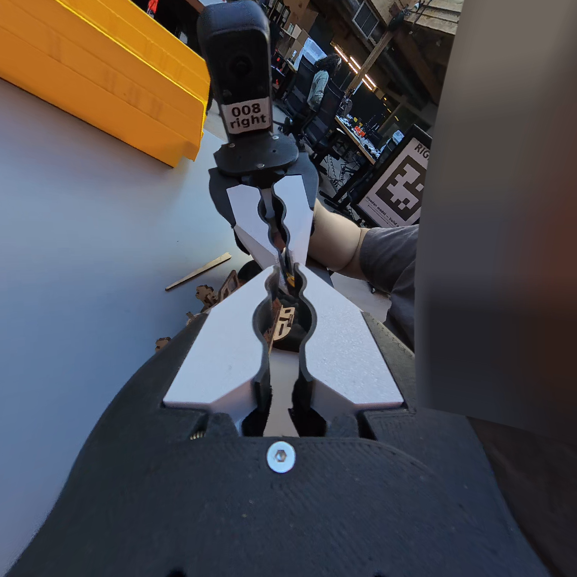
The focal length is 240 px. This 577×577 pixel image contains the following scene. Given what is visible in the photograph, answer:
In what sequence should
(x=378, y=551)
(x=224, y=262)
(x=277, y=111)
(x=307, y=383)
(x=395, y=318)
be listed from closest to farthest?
(x=378, y=551)
(x=307, y=383)
(x=224, y=262)
(x=395, y=318)
(x=277, y=111)

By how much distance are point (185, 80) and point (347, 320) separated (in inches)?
21.37

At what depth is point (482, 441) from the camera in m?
0.232

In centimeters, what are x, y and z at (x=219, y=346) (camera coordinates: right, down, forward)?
(-2.3, 2.0, 8.1)

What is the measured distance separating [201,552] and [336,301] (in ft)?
0.264

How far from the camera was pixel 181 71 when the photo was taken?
41.4cm

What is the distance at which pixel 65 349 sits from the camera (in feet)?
0.527

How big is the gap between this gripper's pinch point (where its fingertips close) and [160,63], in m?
0.487

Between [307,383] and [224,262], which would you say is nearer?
[307,383]

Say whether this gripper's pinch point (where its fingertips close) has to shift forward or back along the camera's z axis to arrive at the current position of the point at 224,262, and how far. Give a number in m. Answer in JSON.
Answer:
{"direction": "forward", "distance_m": 0.150}

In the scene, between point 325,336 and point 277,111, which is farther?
point 277,111

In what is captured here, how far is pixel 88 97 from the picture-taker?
27.7 centimetres

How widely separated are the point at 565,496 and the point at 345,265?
1.128ft

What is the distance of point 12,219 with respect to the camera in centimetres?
18.7

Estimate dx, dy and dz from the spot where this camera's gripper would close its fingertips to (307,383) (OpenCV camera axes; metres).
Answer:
(0.006, 0.042, -0.082)

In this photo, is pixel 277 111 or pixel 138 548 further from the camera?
pixel 277 111

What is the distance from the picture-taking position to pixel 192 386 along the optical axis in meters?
0.068

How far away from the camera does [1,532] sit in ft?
0.358

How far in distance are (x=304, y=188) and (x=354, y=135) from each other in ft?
11.222

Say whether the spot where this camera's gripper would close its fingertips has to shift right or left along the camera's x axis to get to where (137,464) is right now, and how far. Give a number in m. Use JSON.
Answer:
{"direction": "left", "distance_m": 0.032}

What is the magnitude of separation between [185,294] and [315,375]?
0.205 metres

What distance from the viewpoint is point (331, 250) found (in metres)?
0.413

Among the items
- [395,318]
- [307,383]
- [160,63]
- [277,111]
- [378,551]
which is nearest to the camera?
[378,551]

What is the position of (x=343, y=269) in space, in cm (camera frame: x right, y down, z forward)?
(10.3, -3.7, 45.8)

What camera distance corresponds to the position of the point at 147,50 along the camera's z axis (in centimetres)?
38.9

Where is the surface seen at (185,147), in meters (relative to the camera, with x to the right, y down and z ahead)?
(-0.141, -0.193, 0.330)

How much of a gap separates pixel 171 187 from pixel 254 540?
1.211ft
